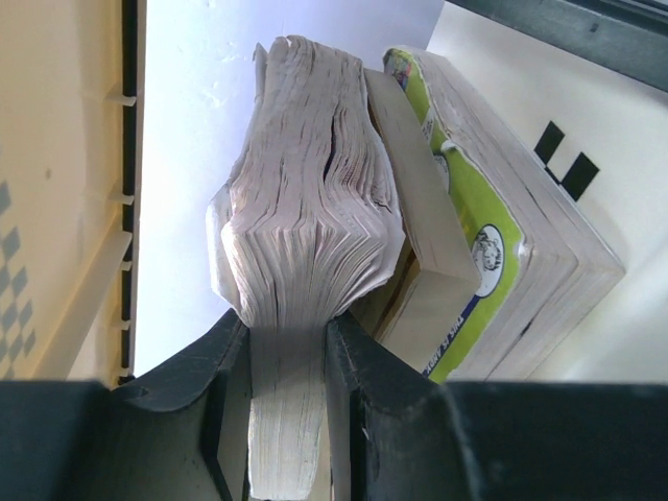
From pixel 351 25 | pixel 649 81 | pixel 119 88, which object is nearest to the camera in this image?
pixel 649 81

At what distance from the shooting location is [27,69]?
17.6cm

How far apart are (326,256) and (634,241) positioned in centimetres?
8.1

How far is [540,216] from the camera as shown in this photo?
0.446 feet

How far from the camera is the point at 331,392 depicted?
11.3cm

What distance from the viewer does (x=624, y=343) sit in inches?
4.86

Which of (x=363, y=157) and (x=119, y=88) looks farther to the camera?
(x=119, y=88)

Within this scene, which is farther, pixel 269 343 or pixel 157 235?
pixel 157 235

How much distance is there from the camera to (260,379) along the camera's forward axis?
0.135 metres

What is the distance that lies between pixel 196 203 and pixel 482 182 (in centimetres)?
42.0

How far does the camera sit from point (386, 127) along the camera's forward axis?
20.5 centimetres

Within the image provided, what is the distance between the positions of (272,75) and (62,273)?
7.08 inches

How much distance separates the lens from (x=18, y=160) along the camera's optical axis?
0.180 meters

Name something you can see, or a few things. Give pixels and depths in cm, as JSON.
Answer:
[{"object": "lime-green book", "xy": [478, 252], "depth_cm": 14.7}]

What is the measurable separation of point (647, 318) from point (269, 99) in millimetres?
131

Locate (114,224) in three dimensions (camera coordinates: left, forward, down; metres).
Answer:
(0.174, 0.344, -0.020)

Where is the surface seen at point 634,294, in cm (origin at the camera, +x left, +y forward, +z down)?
(-7.6, 12.0, 1.1)

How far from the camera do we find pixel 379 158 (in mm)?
150
